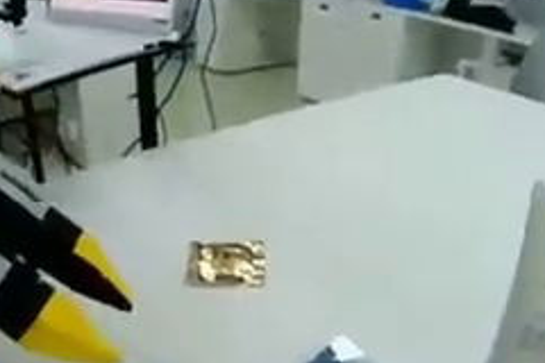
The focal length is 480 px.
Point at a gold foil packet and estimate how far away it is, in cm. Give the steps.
Location: (239, 259)
Endpoints: (189, 264), (264, 264)
Apparent span = 264 − 189 = 75 px
Actual span ≈ 6.4 cm
Depth = focal length × actual span ÷ apparent span = 480 × 6.4 ÷ 75 = 41.0 cm
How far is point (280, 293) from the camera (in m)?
0.376
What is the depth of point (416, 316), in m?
0.351
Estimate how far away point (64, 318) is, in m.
0.208
